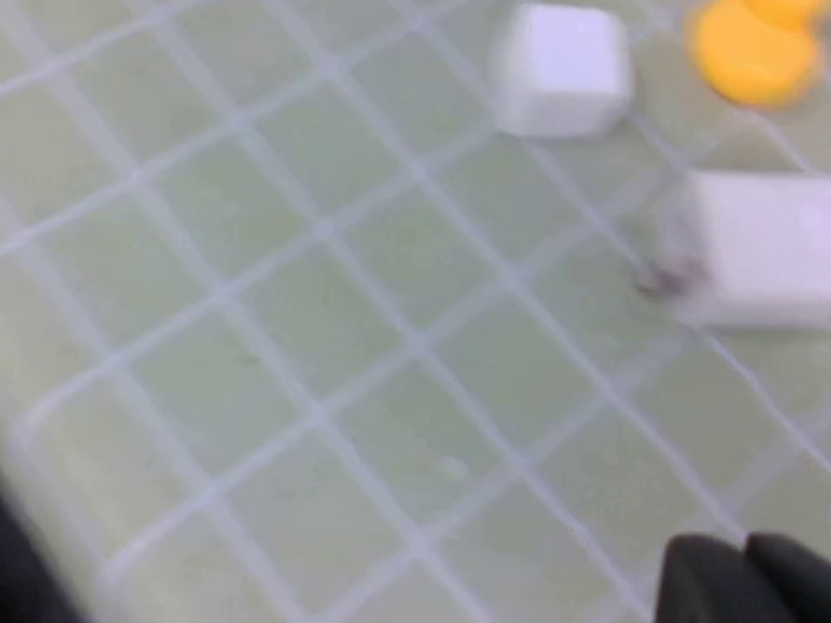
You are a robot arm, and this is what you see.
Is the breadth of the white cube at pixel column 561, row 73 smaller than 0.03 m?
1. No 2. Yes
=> 1.
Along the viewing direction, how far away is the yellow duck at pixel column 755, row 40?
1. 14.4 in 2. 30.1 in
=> 1.
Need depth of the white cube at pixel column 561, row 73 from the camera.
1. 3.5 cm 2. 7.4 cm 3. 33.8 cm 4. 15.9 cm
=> 3.
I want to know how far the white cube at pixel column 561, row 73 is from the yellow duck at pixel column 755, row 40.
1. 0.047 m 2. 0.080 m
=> 2.
